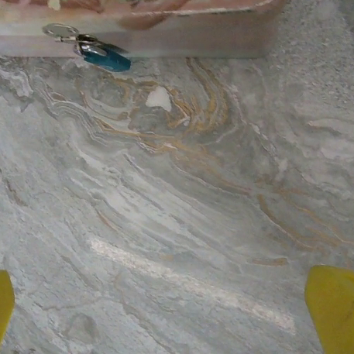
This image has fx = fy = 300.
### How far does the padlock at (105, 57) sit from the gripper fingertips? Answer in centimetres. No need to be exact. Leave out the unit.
16

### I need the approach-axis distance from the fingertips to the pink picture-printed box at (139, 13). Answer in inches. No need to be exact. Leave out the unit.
4

